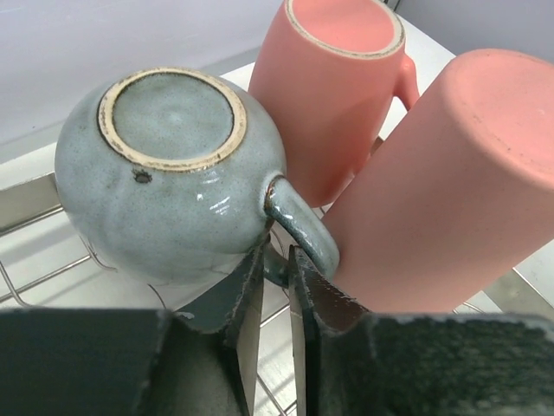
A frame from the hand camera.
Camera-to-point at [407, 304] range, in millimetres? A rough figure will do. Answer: The point at [407, 304] appears at a camera distance of 148 millimeters.
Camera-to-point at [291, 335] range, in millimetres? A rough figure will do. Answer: The point at [291, 335] appears at a camera distance of 223 millimeters.
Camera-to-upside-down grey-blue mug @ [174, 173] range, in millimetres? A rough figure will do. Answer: The upside-down grey-blue mug @ [174, 173] appears at a camera distance of 111 millimeters.
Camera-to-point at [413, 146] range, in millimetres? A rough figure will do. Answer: The point at [413, 146] appears at a camera distance of 109 millimeters.
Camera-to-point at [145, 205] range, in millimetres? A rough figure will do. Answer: The point at [145, 205] appears at a camera distance of 110 millimeters.
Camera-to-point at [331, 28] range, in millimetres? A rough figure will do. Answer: The point at [331, 28] appears at a camera distance of 137 millimeters.
